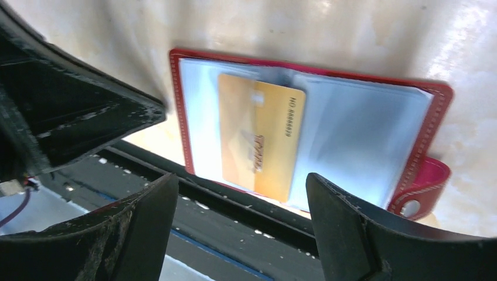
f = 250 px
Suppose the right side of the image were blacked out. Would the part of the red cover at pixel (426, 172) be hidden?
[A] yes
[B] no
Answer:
[A] yes
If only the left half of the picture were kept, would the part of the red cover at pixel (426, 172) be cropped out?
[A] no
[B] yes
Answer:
[B] yes
